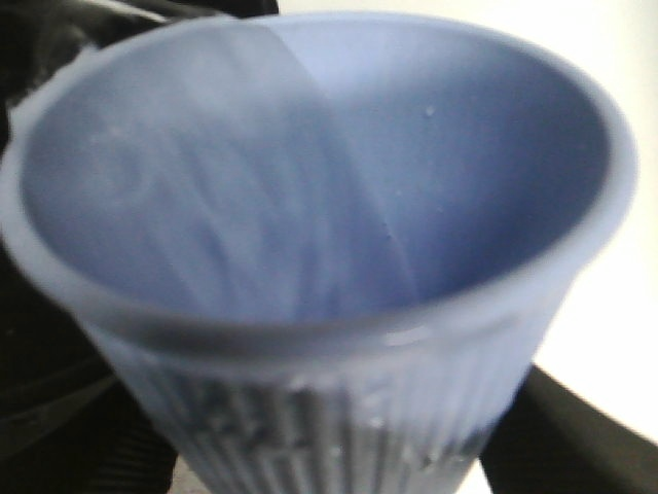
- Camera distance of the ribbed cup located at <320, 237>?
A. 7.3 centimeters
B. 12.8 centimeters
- B
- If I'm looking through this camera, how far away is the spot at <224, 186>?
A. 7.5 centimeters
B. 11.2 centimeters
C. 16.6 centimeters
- B
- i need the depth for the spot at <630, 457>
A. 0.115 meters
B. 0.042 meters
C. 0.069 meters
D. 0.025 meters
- C
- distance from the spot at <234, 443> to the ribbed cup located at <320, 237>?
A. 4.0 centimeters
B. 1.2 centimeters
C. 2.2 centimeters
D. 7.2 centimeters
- D
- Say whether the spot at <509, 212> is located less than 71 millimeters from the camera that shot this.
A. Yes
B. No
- B
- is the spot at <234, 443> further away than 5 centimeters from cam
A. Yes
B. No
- A
